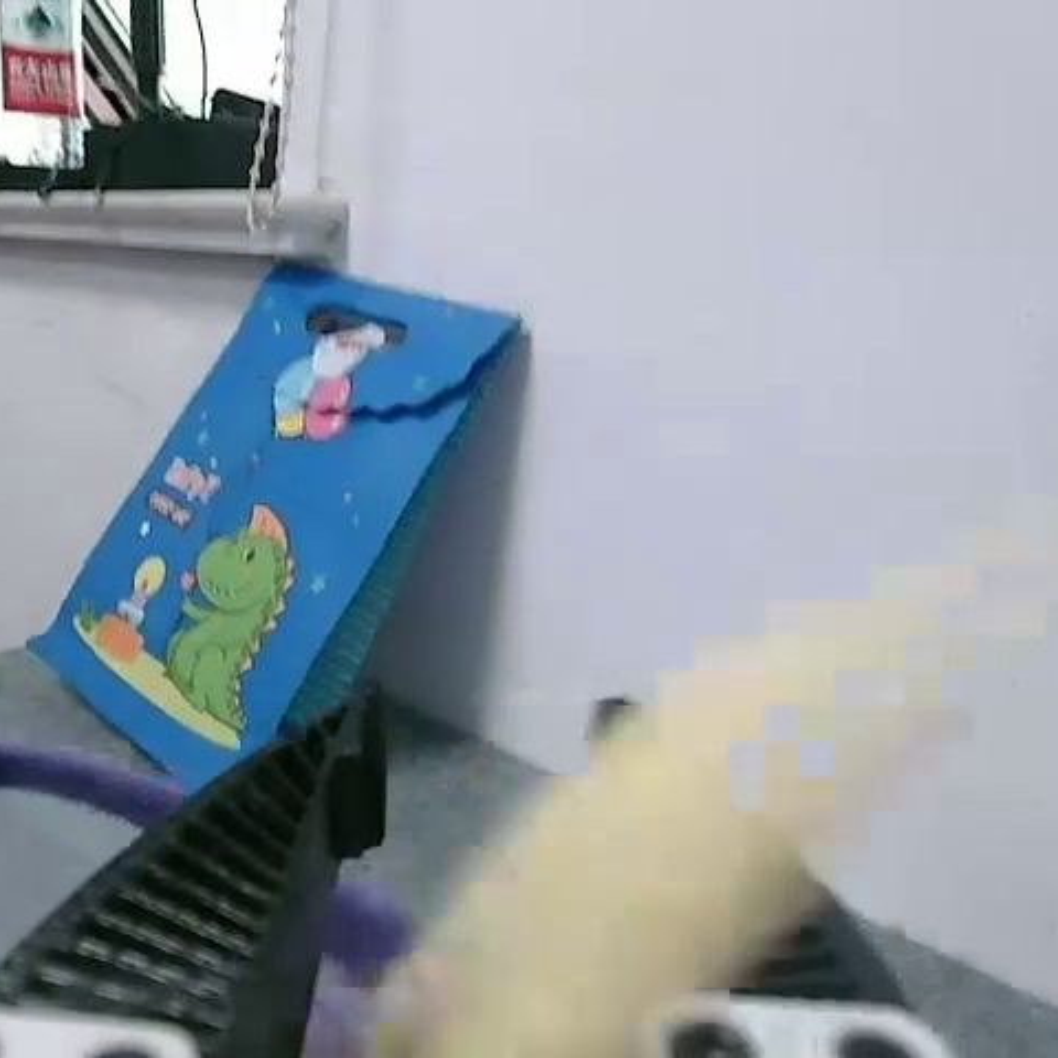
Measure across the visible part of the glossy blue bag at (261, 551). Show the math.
Physical size ≈ 26.5 cm
Edges: (137, 746), (427, 295)
Size in the image = √((427 − 137)² + (746 − 295)²) = 536 px
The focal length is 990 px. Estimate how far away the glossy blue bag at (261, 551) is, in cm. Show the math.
Depth = focal length × physical size ÷ size in the image = 990 × 26.5 ÷ 536 = 48.9 cm
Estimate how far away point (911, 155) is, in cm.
36.6
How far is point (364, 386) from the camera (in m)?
0.503
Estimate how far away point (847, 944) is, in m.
0.084
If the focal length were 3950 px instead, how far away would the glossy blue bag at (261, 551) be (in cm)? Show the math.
Depth = focal length × physical size ÷ size in the image = 3950 × 26.5 ÷ 536 = 195.3 cm
